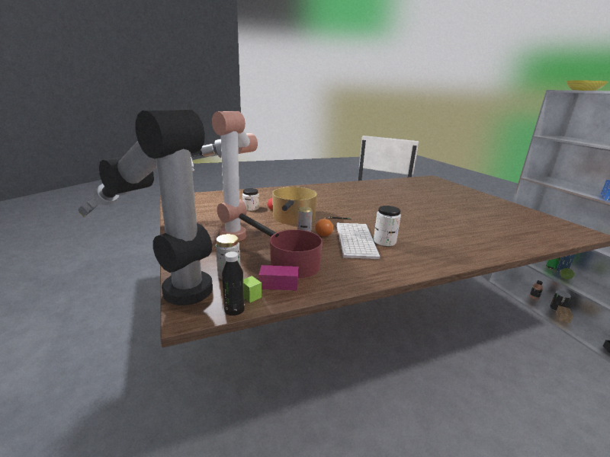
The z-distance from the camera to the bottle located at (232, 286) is 0.81 meters.
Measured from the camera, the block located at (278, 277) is 0.95 meters away.
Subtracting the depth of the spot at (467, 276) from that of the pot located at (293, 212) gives 0.29 meters.
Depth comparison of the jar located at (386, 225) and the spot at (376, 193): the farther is the spot at (376, 193).
